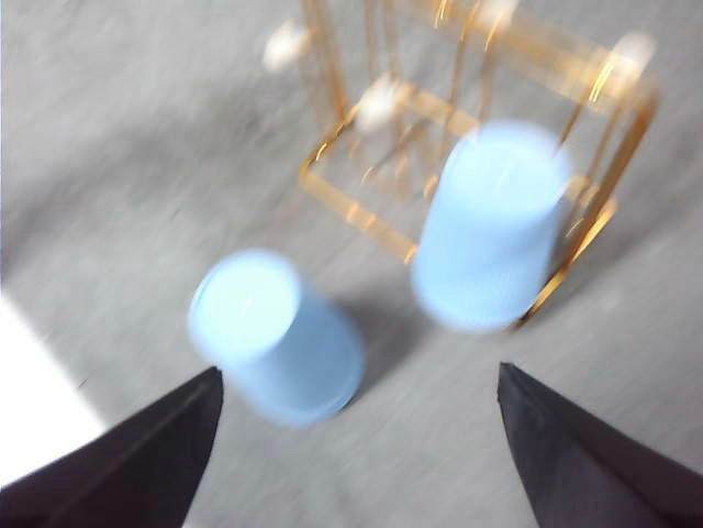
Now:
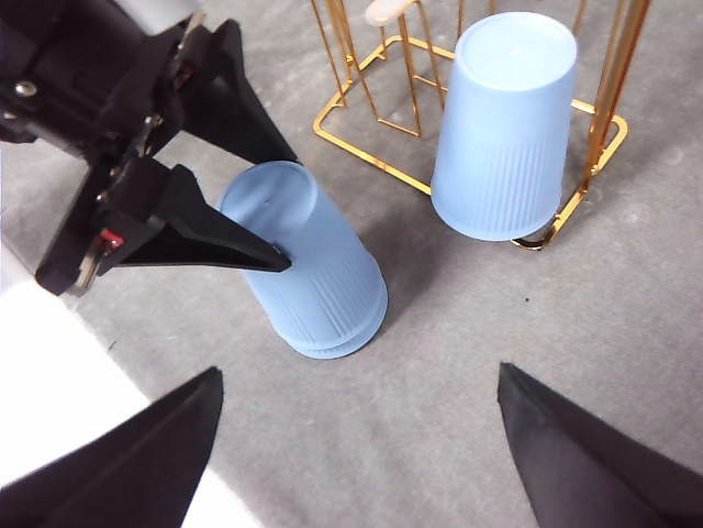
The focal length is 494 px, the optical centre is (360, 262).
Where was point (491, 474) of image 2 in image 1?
out of view
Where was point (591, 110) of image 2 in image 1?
[579, 185]
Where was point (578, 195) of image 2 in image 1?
[560, 274]
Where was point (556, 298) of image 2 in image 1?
hidden
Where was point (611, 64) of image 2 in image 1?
[600, 172]
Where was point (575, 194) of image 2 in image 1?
[557, 273]
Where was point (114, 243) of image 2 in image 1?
moved
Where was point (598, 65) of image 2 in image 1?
[589, 138]
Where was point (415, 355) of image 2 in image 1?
[385, 429]
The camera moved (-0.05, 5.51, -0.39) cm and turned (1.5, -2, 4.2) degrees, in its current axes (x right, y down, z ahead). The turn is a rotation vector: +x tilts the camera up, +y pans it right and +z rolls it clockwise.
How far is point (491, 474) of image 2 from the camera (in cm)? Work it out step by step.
In image 1: out of view, so can't triangulate
Estimated depth ≈ 29.0 cm
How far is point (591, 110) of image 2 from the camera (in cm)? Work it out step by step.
In image 1: (579, 185)
Lens distortion: small
With the camera's turn undone = (579, 185) rotated by (-1.5, 2, -4.2) degrees = (593, 180)
Shift in y = 180 − 110 = 70 px
Pixels from centre = 180 − 262 = -82 px
Depth = (focal length × move down − pixels from centre × move ahead) ÷ shift = (494 × 5.51 − (-82) × (-0.39)) ÷ 70 = (2721.94 − 31.98) ÷ 70 = 2689.96 ÷ 70 = 38.4 cm
